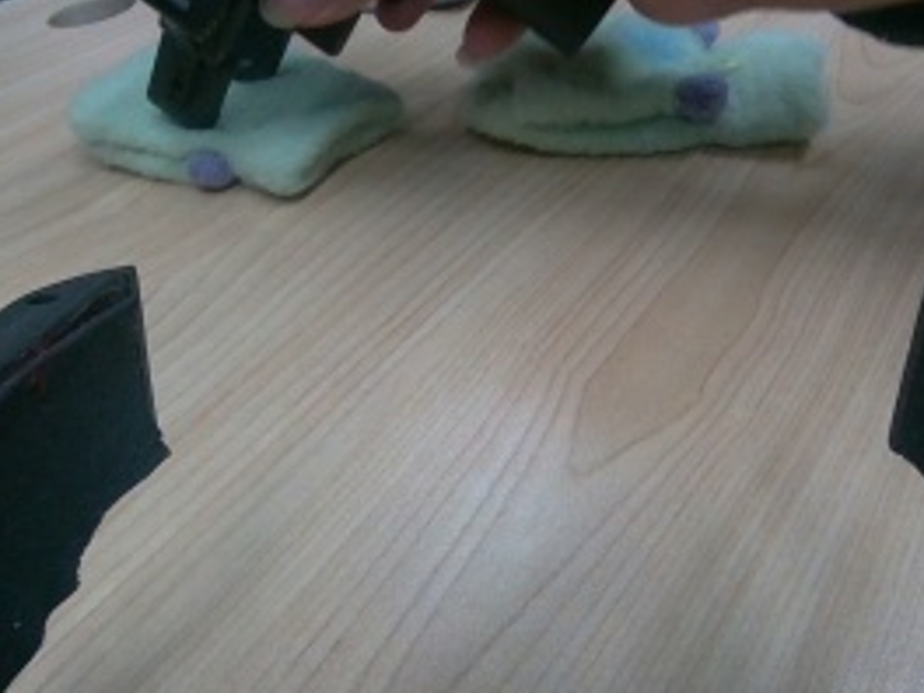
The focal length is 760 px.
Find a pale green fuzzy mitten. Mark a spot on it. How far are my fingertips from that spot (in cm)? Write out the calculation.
Where the fingertips would meet: at (516, 324), depth ≈ 11.4 cm
Pale green fuzzy mitten: at (309, 117), depth ≈ 25.6 cm
Ahead = object depth - fingertip depth = 25.6 - 11.4 = 14.2 cm
Right of the fingertips ≈ -5.7 cm
Down from the fingertips ≈ -6.0 cm
Total distance = √(ahead² + right² + down²) = √(14.2² + (-5.7)² + (-6.0)²) = 16.4 cm
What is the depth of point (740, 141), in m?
0.239
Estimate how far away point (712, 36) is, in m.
0.269
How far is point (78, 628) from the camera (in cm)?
13.9
